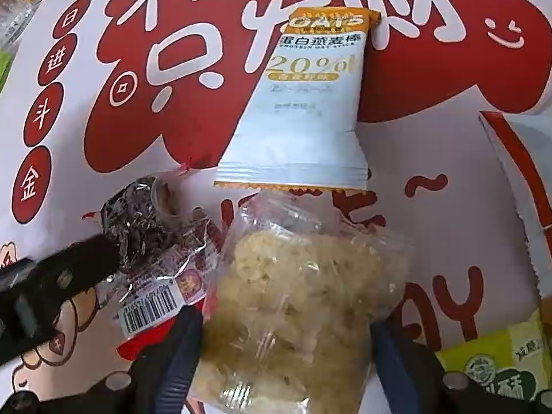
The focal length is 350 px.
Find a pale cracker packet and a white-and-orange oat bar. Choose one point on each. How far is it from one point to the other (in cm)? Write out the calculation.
Pale cracker packet: pixel (290, 313), depth ≈ 10.8 cm
White-and-orange oat bar: pixel (308, 100), depth ≈ 13.1 cm
Offset in the image plane ≈ 7.6 cm
Depth offset = 13.1 − 10.8 = 2.3 cm
Distance = √(offset in the image plane² + depth offset²) = √(7.6² + 2.3²) = 7.9 cm
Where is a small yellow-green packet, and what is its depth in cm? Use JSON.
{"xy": [503, 365], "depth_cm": 10.6}
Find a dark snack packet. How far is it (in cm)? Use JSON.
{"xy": [147, 227], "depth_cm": 16.4}
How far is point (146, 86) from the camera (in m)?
0.21
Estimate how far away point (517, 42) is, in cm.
15.3
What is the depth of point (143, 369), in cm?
8.1
